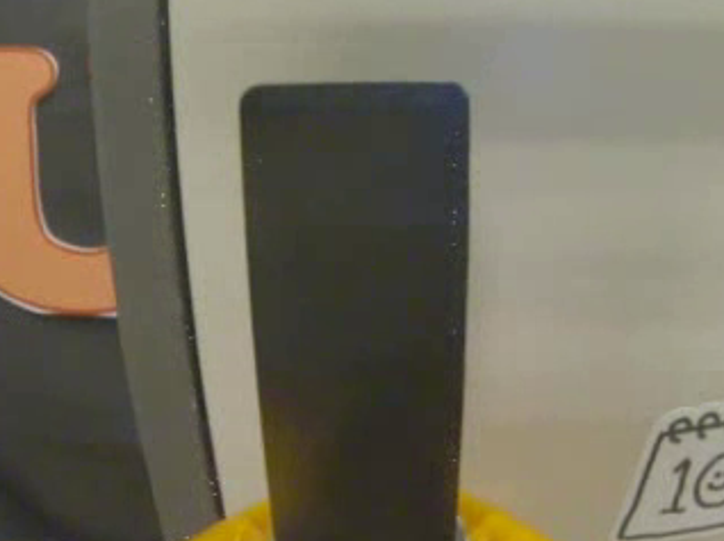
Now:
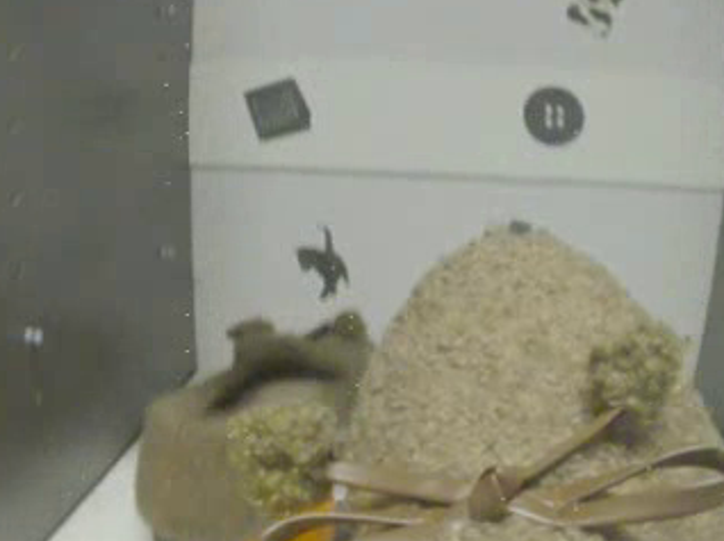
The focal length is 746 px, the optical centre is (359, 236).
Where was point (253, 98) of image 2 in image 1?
hidden
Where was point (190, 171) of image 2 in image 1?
hidden
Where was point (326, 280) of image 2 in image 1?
hidden
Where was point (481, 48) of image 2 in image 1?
hidden
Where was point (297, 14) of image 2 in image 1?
hidden
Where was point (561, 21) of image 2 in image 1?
out of view
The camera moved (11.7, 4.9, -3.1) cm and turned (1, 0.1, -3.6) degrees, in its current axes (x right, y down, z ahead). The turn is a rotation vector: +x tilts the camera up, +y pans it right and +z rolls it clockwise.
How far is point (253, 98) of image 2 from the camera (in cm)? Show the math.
Match in image 1: hidden, so can't triangulate
Estimated depth ≈ 47.0 cm
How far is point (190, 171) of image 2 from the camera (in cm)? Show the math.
Match in image 1: hidden, so can't triangulate
Estimated depth ≈ 48.3 cm
